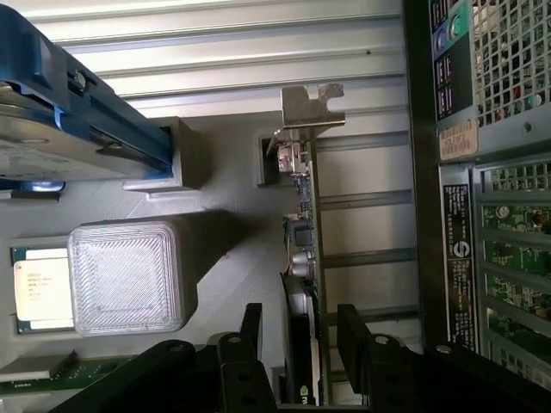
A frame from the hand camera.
Q1. Which has the larger depth value, the spot at pixel (154, 169) or the spot at pixel (370, 163)?
(A) the spot at pixel (154, 169) (B) the spot at pixel (370, 163)
A1. B

Q2. Say the depth of the spot at pixel (471, 250).
(A) 7.9 centimeters (B) 12.8 centimeters (C) 20.9 centimeters
A2. C

Q3. Estimate the camera's range to the spot at pixel (146, 339).
(A) 7.2 centimeters (B) 10.5 centimeters (C) 22.2 centimeters (D) 15.2 centimeters
A3. C

Q4. Estimate, in the real 3D scene, the distance from the spot at pixel (471, 250) to the spot at pixel (209, 39).
(A) 10.3 centimeters (B) 21.8 centimeters
A4. B

Q5. Which is farther away in this picture, the spot at pixel (149, 187) or the spot at pixel (209, 39)?
(A) the spot at pixel (149, 187) (B) the spot at pixel (209, 39)
A5. B

Q6. Depth of the spot at pixel (479, 377) from the viewer?
(A) 12.2 centimeters (B) 8.3 centimeters
A6. B

